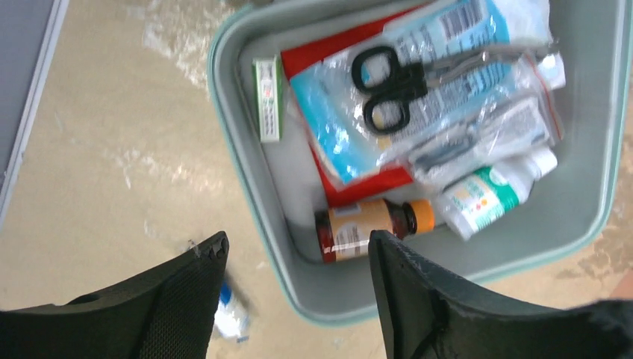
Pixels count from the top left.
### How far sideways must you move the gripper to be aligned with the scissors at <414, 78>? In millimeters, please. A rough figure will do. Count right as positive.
71

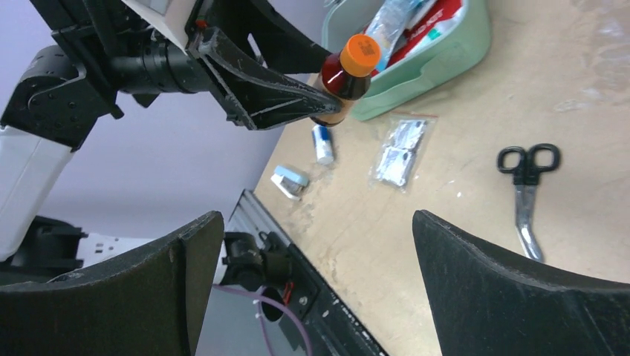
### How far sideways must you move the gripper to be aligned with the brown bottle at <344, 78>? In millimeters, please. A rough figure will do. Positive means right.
20

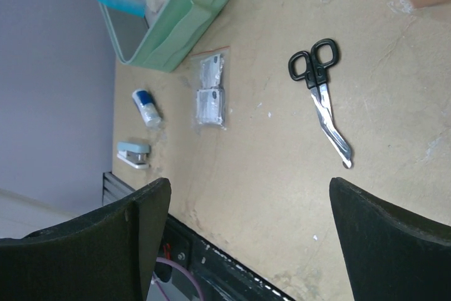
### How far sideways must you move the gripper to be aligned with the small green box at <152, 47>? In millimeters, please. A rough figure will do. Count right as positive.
-151

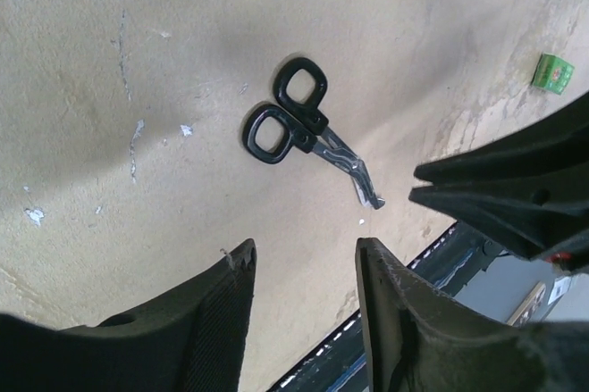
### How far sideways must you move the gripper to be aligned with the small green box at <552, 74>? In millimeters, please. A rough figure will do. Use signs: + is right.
243

